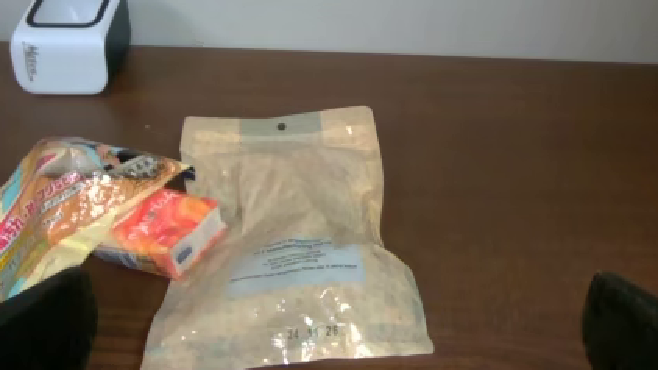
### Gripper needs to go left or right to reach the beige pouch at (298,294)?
For the beige pouch at (298,294), it's left.

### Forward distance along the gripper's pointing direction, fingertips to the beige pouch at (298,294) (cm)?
Estimated 12.8 centimetres.

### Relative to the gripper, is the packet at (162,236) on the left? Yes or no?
Yes.

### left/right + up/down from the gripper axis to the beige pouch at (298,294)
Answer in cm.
It's 2.1 centimetres to the left and 12.6 centimetres down.

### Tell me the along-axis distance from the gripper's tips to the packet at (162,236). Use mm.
About 166 millimetres along the axis.

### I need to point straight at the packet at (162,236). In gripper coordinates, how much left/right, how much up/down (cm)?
Aligning the claw with the packet at (162,236) in gripper coordinates takes 10.3 centimetres to the left and 11.8 centimetres down.

